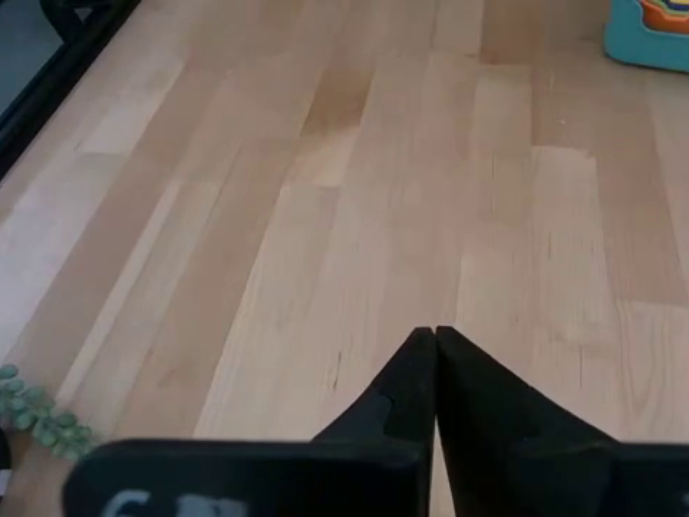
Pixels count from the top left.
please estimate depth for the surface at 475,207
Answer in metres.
around 0.328 m
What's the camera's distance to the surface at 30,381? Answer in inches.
around 12.0 in
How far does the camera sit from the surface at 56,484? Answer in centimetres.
around 26.4 cm
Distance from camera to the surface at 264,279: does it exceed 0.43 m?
no
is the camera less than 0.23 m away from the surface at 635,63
no
